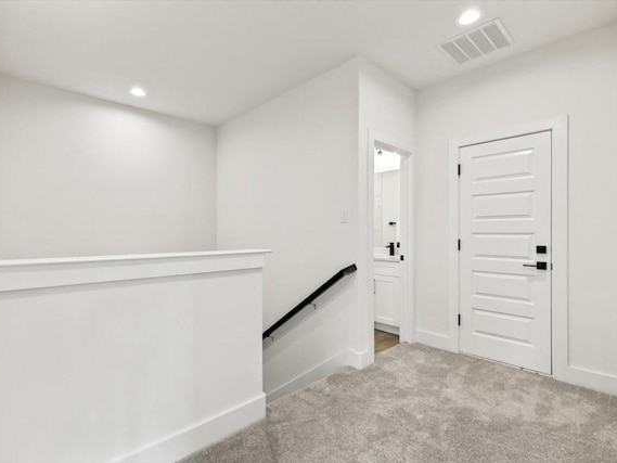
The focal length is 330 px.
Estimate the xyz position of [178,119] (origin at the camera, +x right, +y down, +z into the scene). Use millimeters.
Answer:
(-1771, -1515, 4479)

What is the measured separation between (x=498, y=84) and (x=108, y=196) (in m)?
4.19

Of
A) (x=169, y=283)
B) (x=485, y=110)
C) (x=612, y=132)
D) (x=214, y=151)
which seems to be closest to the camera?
(x=169, y=283)

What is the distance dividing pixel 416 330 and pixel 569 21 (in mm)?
2852

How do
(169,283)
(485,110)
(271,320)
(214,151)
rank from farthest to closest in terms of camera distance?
(214,151) → (271,320) → (485,110) → (169,283)

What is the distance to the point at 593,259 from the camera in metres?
2.57

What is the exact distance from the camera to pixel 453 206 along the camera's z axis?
325cm

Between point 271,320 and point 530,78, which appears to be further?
point 271,320

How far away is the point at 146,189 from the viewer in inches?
163

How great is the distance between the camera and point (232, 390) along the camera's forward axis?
1.91 m

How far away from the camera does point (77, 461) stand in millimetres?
1376

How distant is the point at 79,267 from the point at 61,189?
9.08ft

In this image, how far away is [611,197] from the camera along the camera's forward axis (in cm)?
249

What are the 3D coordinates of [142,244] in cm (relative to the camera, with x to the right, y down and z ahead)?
(-208, 16, 411)

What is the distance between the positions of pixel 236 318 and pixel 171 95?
116 inches

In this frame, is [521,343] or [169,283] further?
[521,343]

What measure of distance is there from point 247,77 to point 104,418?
9.96ft

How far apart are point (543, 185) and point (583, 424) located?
5.58ft

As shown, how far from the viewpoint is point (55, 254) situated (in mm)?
3452

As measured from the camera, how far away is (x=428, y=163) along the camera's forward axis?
3450mm

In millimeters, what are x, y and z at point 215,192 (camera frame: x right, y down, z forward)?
(-1361, -566, 4814)

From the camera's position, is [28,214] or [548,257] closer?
[548,257]

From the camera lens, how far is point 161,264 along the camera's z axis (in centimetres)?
162
